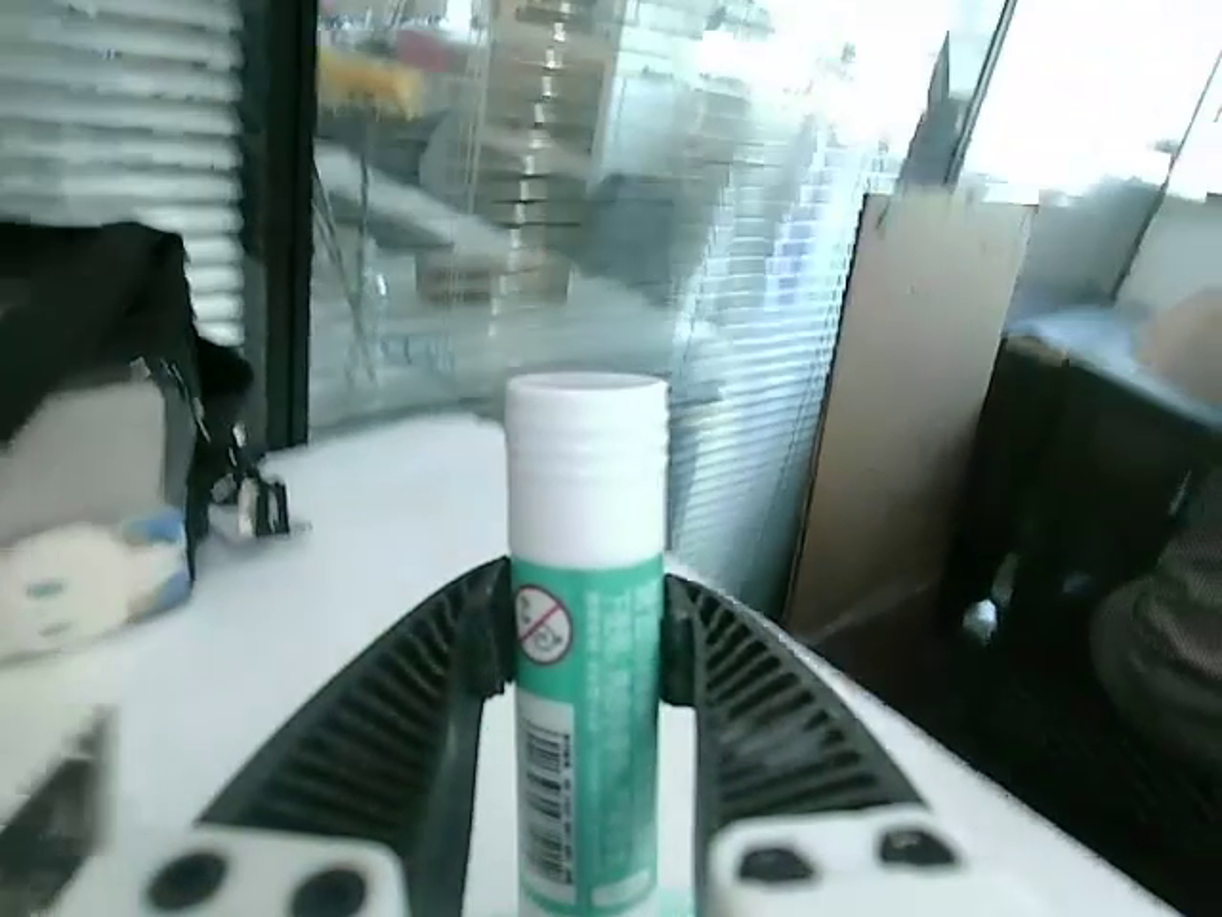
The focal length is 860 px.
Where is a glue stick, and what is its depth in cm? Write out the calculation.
Position in the image: (587, 652)
Opposite edges: (518, 644), (659, 644)
Size in pixels = 659 - 518 = 141 px
Physical size ≈ 2.1 cm
Depth = focal length · physical size / size in pixels = 860 · 2.1 / 141 = 12.8 cm
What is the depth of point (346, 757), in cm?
9.2
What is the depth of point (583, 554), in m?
0.123
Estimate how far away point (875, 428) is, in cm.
127.1
